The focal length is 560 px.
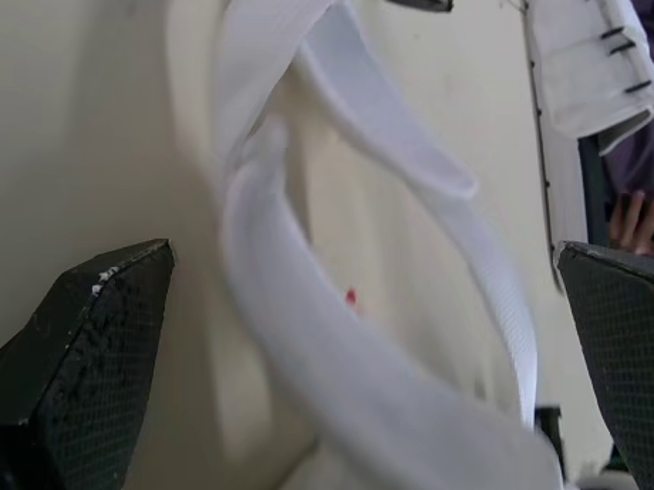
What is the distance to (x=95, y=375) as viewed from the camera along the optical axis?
68mm

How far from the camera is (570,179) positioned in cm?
36.8

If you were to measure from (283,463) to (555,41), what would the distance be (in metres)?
0.337

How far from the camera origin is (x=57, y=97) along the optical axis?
0.299ft

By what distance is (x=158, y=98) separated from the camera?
0.108 m

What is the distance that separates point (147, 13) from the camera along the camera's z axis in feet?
0.353

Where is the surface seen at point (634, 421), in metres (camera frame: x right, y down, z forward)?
(0.043, 0.025, 0.079)

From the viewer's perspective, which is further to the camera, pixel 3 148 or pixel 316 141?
pixel 316 141

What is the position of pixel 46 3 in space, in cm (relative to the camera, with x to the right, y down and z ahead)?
(-4.7, -4.1, 9.1)

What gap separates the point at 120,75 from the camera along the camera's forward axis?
0.333 feet

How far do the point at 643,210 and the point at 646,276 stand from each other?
36.31 inches

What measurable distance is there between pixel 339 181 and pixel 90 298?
0.313ft

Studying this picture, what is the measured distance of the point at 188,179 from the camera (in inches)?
4.28

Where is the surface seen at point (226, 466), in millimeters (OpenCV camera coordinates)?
(-19, 42, 107)

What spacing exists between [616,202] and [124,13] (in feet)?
3.089

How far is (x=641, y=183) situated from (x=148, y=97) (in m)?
1.058

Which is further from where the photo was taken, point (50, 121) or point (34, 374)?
point (50, 121)

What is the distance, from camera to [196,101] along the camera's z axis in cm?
11.4

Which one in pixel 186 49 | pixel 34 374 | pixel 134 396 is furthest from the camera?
pixel 186 49

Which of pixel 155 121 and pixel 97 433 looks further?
pixel 155 121

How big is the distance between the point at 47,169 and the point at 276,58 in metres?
0.048

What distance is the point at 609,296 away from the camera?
86mm

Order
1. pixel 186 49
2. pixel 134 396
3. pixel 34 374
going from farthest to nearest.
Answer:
pixel 186 49 > pixel 134 396 > pixel 34 374
